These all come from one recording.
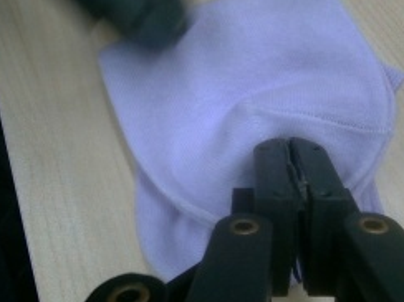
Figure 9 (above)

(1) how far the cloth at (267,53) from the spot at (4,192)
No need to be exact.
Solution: Roughly 207 mm.
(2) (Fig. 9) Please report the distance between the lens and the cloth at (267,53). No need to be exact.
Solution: It's 102 mm away.
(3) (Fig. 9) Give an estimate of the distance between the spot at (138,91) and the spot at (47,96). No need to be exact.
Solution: It comes to 40 mm.
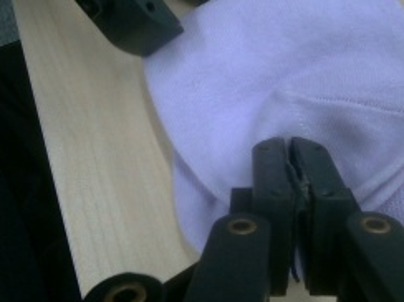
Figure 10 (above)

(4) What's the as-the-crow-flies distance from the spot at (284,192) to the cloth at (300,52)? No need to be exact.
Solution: My estimate is 45 mm.
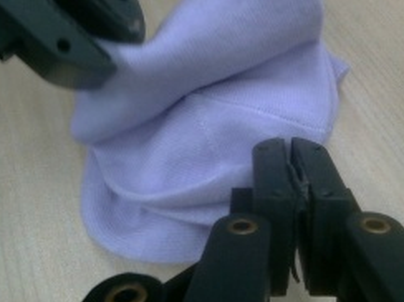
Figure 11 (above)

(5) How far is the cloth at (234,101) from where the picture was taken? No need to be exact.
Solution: 95 mm from the camera.
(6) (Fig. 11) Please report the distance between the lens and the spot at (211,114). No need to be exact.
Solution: Its depth is about 94 mm.
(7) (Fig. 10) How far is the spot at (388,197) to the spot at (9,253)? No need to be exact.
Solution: About 197 mm.
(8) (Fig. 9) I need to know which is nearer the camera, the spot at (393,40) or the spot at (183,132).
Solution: The spot at (183,132) is closer to the camera.
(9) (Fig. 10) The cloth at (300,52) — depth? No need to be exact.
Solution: Around 95 mm.
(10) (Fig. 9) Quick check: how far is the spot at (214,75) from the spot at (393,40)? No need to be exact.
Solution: ~77 mm
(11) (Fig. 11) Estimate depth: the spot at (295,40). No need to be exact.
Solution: The depth is 88 mm.
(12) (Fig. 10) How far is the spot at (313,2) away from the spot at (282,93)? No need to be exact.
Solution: Around 29 mm, point to point.
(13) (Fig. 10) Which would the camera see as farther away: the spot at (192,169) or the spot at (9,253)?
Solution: The spot at (9,253), by depth.
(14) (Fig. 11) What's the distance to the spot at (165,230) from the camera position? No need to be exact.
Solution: Looks like 104 mm.
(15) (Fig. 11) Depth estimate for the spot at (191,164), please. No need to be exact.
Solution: Somewhere near 97 mm.
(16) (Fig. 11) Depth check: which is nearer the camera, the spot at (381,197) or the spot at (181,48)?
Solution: The spot at (181,48) is nearer the lens.
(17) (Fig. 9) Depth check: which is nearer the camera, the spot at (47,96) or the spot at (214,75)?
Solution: Closer: the spot at (214,75)
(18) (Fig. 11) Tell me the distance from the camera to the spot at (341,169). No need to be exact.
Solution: 118 mm or so.
